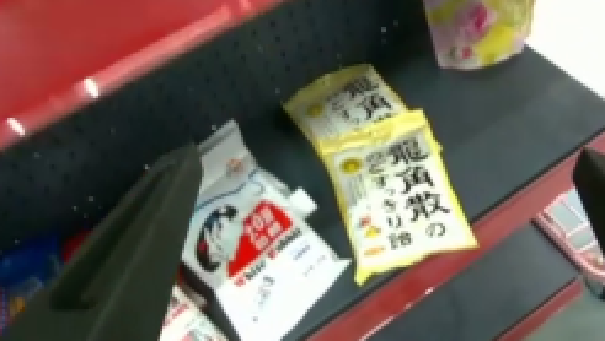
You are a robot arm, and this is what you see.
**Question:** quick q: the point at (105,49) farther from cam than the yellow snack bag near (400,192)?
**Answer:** Nope.

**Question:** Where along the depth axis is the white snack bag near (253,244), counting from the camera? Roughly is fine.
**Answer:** 0.53 metres.

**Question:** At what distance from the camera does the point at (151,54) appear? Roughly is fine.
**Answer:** 0.18 metres.

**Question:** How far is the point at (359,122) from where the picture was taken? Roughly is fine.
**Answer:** 0.62 metres.

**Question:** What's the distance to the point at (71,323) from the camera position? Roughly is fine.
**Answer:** 0.08 metres.

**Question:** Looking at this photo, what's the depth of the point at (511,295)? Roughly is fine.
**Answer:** 0.85 metres.

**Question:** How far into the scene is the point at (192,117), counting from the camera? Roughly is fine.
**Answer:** 0.63 metres.

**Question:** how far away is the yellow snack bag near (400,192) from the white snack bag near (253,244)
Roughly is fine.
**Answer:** 0.17 metres.

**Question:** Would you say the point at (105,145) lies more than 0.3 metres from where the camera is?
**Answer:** Yep.

